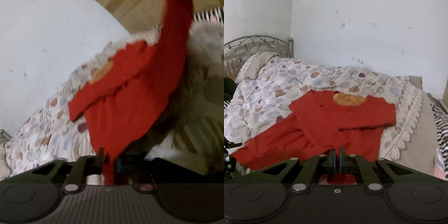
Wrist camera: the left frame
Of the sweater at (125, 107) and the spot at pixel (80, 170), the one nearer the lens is the spot at pixel (80, 170).
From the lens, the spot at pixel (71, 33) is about 134cm away.
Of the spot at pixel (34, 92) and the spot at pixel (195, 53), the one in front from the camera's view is the spot at pixel (195, 53).
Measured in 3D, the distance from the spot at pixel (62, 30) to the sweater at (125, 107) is 160cm.
